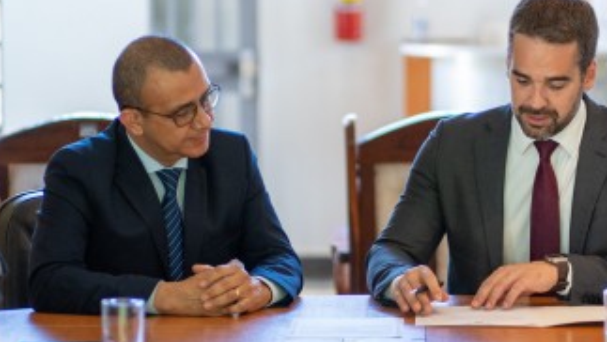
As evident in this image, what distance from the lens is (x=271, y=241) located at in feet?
14.1

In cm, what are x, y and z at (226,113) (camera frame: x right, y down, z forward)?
(-40, -30, 1073)

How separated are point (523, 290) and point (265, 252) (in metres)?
0.68

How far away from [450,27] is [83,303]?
22.4ft

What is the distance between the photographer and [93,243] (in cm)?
422

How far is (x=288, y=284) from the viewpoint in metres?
4.09

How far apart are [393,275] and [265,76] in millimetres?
6700

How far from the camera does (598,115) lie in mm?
4250

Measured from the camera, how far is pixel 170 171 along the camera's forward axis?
4235mm

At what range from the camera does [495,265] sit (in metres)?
4.28

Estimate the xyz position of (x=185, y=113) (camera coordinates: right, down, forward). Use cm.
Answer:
(-23, -11, 408)

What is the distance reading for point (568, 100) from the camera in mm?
4148

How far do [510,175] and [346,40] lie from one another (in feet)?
20.8

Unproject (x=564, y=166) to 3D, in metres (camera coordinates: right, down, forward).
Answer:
(0.53, -0.01, 4.24)

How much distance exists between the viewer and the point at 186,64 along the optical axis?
406 cm

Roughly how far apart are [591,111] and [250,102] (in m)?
6.51

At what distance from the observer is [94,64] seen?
768 centimetres

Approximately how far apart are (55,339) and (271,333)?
0.38 metres
